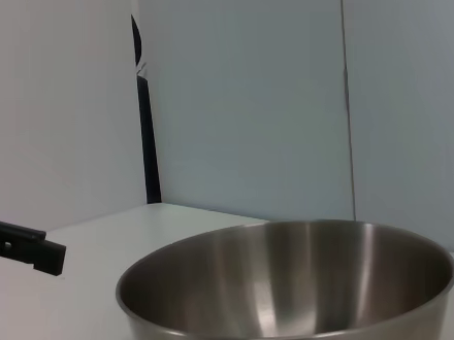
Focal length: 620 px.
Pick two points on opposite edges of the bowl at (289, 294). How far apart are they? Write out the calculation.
Actual size ≈ 20.7 cm
Edges: (116, 297), (447, 297)
Apparent size = 447 − 116 = 331 px
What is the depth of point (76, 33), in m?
0.93
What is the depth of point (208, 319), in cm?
49.9
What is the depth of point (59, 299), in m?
0.66
